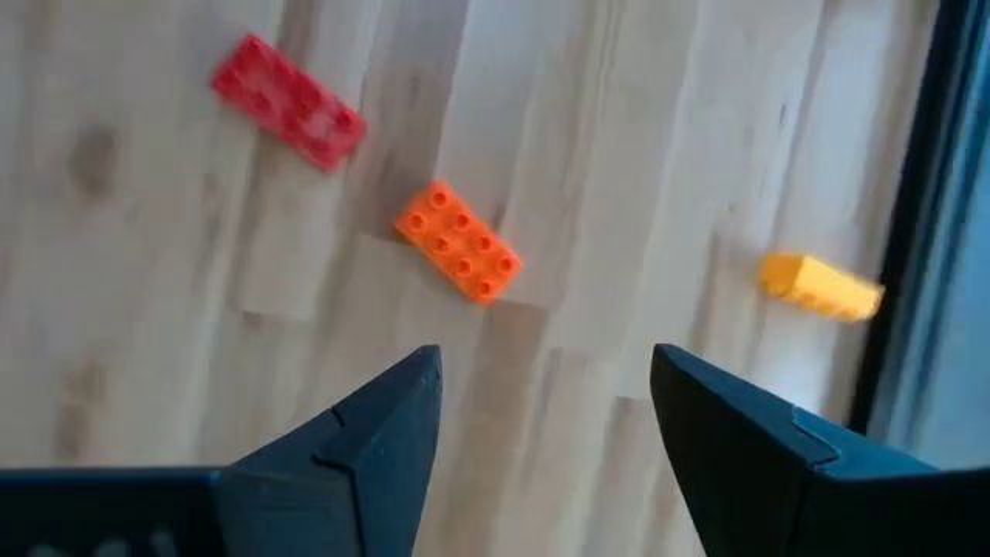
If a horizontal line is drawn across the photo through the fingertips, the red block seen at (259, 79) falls above it.
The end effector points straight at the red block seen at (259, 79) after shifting 12.2 cm to the left and 6.2 cm up.
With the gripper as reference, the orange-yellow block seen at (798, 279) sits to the right.
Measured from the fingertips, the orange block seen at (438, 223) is 15.4 cm away.
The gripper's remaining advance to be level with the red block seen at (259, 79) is 14.7 cm.
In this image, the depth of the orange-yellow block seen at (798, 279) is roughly 29.9 cm.
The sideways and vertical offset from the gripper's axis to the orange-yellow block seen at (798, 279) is 16.6 cm to the right and 4.9 cm down.
